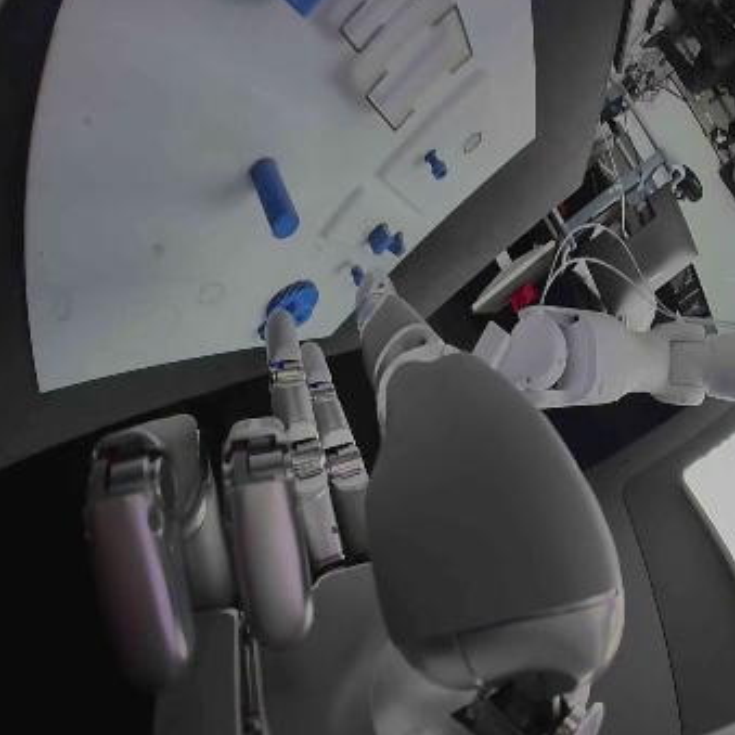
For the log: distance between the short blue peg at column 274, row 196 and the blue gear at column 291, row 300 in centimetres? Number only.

15.2

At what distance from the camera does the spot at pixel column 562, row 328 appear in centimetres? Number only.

32.3

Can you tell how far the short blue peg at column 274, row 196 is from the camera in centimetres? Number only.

14.8

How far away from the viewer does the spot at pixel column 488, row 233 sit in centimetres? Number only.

50.2

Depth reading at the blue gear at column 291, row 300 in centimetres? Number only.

29.7

